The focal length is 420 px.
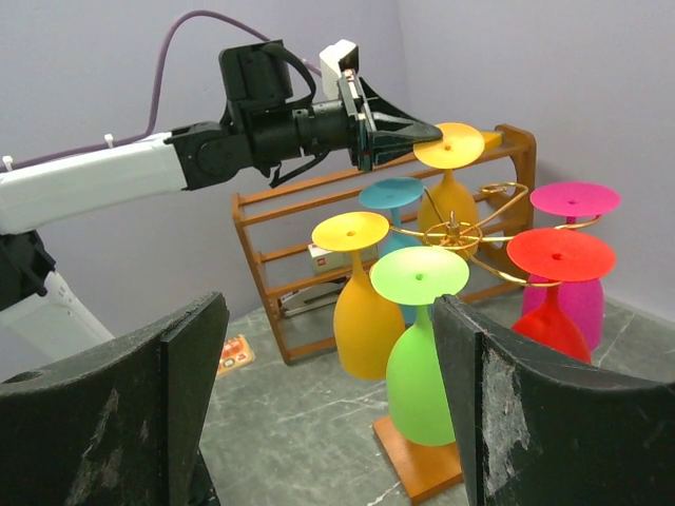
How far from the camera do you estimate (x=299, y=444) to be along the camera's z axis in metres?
0.607

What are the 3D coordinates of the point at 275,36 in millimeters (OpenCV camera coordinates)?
(-133, -408, 787)

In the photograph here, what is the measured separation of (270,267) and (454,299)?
67.0cm

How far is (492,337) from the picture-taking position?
3.83 inches

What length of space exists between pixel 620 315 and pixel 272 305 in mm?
598

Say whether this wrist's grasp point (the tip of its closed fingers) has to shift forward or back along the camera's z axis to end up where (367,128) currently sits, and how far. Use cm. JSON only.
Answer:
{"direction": "forward", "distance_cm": 28.4}

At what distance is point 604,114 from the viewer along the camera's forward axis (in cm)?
63.9

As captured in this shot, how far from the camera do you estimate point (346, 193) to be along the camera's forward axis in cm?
62.7

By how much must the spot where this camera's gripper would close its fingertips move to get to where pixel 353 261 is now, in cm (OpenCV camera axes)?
(1.2, -0.5, 27.0)

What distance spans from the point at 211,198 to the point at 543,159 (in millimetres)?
639

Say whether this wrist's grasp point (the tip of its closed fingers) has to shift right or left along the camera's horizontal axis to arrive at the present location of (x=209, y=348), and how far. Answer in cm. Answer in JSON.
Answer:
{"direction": "left", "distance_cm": 3.9}

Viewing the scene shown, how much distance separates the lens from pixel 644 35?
1.819ft

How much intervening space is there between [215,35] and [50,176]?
0.470 m

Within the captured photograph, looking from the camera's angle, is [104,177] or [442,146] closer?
[104,177]

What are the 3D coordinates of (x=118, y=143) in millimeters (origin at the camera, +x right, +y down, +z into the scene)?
(-233, -109, 422)

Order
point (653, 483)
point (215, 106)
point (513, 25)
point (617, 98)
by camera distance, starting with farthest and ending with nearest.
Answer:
point (215, 106), point (513, 25), point (617, 98), point (653, 483)

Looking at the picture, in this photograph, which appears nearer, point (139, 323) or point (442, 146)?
point (442, 146)

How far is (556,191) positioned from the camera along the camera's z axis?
0.411m

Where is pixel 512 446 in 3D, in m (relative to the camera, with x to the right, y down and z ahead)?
(0.033, 0.038, 0.080)

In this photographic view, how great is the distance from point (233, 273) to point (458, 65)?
633mm

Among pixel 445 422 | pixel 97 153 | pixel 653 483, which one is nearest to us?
pixel 653 483

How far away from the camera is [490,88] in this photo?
2.584ft

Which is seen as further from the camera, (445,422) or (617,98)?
(617,98)

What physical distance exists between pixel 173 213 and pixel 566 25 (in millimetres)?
743

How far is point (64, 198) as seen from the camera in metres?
0.401

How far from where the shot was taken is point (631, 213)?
672 mm

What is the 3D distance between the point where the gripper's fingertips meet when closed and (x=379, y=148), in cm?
33.4
